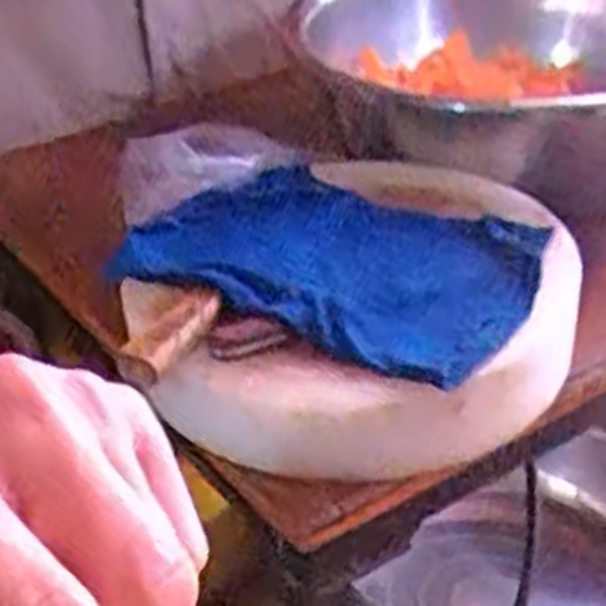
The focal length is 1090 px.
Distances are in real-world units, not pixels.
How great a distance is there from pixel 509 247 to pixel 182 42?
0.79 m

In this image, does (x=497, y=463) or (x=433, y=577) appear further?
(x=433, y=577)

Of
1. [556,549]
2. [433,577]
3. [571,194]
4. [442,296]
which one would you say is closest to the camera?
[442,296]

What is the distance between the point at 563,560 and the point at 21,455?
157.0cm

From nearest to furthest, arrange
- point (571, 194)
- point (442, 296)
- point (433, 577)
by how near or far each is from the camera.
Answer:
point (442, 296) < point (571, 194) < point (433, 577)

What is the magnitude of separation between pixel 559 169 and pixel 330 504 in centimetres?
55.0

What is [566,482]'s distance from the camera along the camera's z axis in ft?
5.28

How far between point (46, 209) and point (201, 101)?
13.05 inches

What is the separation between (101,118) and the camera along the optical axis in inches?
55.09

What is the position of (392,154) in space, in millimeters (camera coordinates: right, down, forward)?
(99, -165, 1266)

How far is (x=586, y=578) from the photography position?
165.9 centimetres

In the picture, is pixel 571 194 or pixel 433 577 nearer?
pixel 571 194

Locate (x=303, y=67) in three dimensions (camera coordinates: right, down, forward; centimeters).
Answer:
(-0.1, -29.2, 140.9)

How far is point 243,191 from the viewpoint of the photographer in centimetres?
111.8

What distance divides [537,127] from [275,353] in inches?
21.23

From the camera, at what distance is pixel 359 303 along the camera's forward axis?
0.99m

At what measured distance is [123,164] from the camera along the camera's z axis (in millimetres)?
1324

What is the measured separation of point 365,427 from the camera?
910 mm

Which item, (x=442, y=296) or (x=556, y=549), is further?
(x=556, y=549)

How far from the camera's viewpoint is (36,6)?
1.38m

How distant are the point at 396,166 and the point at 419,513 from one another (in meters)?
0.44

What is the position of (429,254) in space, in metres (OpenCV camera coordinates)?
(0.109, -0.040, 0.972)

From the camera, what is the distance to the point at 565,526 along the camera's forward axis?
5.414ft
